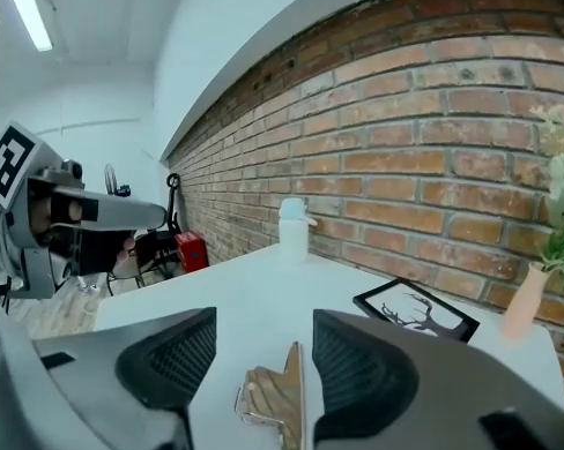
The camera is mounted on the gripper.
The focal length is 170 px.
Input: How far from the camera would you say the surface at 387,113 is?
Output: 315 millimeters.
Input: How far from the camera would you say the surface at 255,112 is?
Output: 612 millimeters.
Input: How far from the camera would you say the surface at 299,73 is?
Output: 433 millimeters.
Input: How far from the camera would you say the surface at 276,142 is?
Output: 571 millimeters.
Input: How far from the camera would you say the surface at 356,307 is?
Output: 309 millimeters.
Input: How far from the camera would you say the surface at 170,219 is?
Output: 1812 millimeters.
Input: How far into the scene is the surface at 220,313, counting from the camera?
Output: 302 millimeters.
